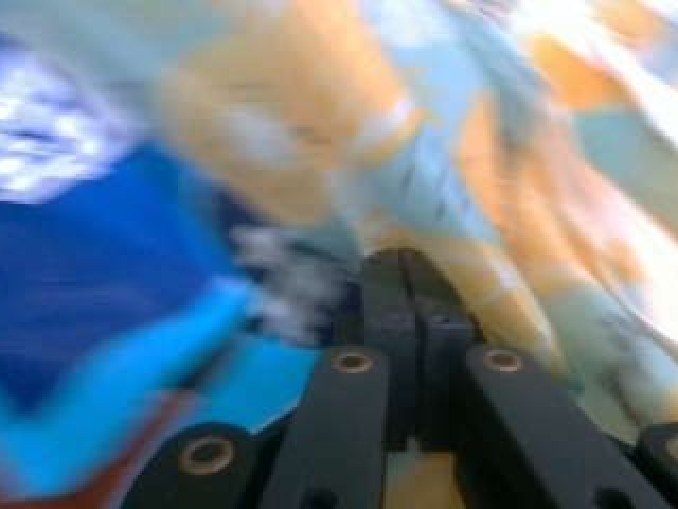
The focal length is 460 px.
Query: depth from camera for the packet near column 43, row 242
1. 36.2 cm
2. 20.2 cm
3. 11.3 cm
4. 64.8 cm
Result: 3
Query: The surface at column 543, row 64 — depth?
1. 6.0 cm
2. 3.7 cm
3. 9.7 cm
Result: 3
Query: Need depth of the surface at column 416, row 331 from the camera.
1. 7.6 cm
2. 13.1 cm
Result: 1
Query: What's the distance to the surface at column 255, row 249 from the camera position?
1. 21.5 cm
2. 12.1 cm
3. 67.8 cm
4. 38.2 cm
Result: 2
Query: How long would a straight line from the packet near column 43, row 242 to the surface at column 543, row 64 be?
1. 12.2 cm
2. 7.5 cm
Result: 1
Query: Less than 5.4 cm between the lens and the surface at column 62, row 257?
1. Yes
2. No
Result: 2
